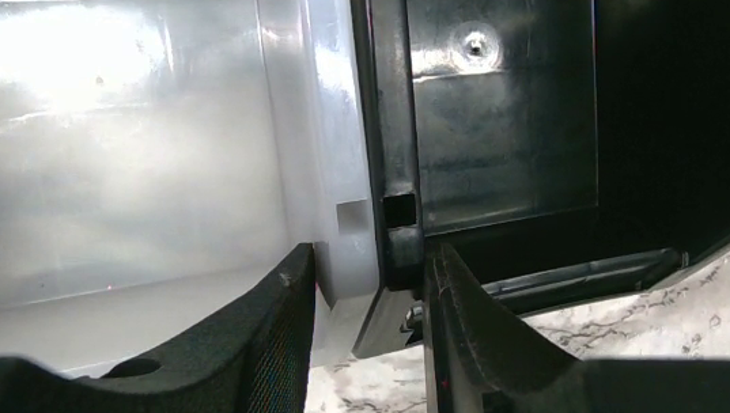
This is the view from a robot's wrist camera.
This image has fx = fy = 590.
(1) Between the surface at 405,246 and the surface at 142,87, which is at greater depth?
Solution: surface at 142,87
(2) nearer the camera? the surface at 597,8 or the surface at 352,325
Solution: surface at 352,325
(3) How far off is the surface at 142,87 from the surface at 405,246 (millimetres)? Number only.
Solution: 104
